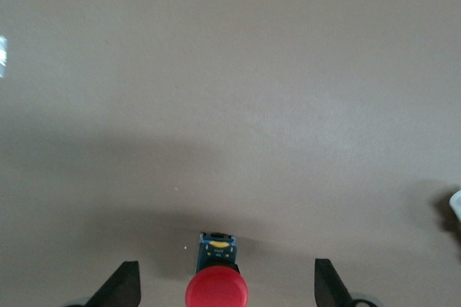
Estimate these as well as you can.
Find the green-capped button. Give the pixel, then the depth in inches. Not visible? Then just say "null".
null
how much sideways and how much vertical for the gripper to target the red button seen at x=217, y=295
Not visible? Then just say "null".
Left: 0.3in, then down: 0.9in
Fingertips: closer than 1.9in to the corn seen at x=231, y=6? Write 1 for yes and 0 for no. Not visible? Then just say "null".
null
